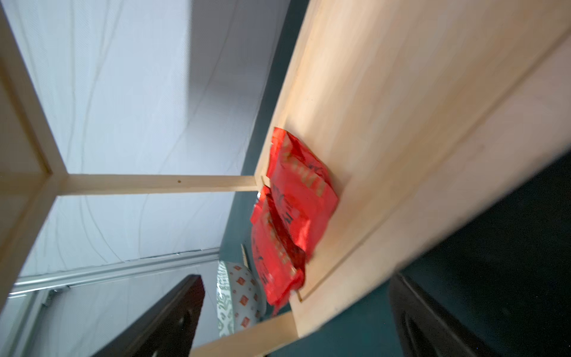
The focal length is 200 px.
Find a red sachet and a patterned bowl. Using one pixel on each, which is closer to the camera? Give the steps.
Red sachet: pixel (306, 198), depth ≈ 14.2 cm
Patterned bowl: pixel (241, 298), depth ≈ 25.3 cm
Comparison: 14.2 < 25.3
Closer to the camera: red sachet
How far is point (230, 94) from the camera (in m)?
0.335
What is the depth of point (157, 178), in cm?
21.9
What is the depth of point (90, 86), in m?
0.268
